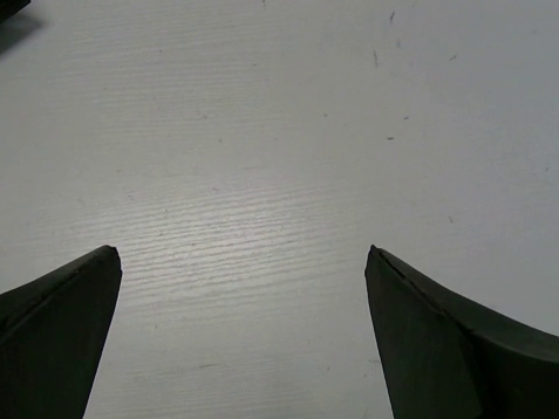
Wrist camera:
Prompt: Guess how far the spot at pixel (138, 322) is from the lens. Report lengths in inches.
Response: 11.8

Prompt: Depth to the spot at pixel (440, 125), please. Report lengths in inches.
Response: 14.0

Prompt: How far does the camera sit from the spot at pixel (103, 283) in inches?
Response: 5.2

